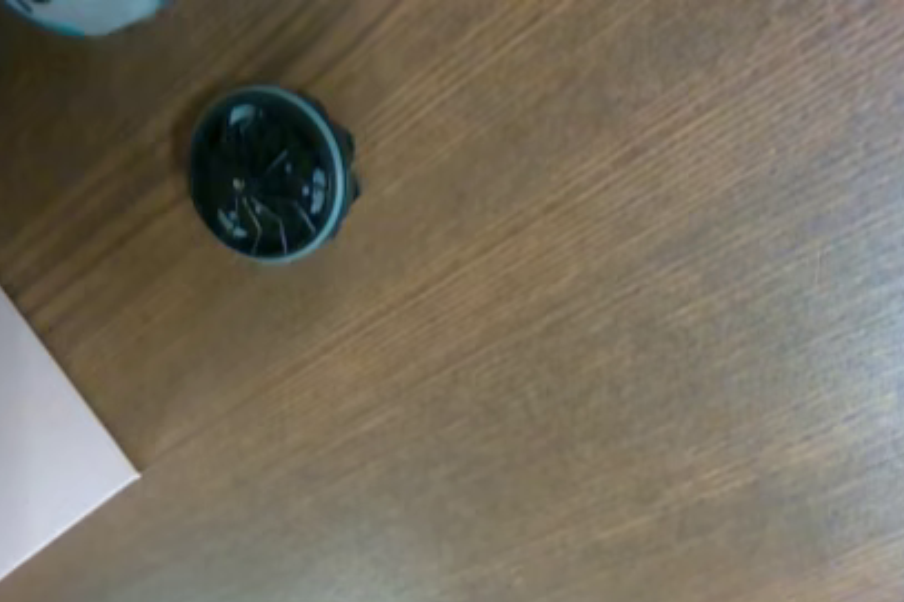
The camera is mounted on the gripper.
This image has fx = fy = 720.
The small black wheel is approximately 54 mm in width.
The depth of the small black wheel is 219 mm.
